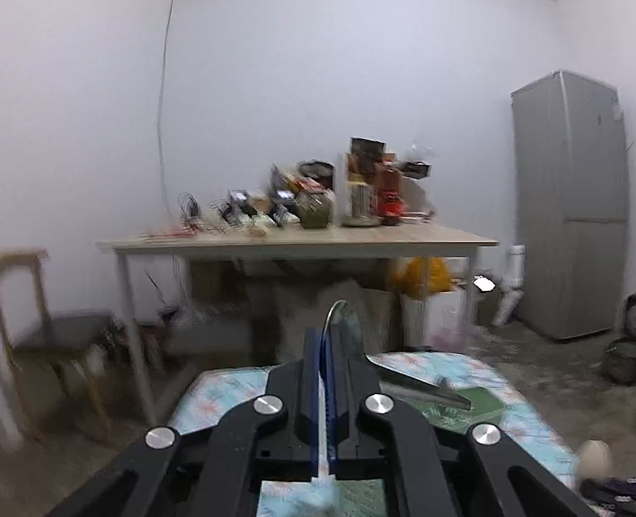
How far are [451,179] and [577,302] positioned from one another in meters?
1.18

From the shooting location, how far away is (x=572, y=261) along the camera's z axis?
1.58 meters

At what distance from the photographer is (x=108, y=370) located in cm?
151.0

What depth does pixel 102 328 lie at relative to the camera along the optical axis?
105.6 cm

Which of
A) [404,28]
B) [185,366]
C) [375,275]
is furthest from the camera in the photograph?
[404,28]

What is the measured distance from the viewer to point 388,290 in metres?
1.57

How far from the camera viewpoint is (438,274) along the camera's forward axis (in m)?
1.85

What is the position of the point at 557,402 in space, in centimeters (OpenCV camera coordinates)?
(104.7, 63.1, 113.0)

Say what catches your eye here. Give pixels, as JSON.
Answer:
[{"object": "steel spoon", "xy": [341, 317]}]

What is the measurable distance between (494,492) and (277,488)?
0.40 meters

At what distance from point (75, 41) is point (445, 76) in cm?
232.5

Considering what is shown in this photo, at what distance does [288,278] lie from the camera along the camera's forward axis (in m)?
1.89

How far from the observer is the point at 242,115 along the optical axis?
85.80 inches

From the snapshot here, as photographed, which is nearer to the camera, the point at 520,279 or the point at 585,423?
the point at 585,423

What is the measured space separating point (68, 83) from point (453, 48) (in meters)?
2.45

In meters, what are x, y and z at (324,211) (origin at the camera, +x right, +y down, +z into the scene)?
(0.024, -0.172, 1.251)

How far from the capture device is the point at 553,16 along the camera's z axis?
1.85 m

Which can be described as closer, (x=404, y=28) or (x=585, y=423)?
(x=585, y=423)
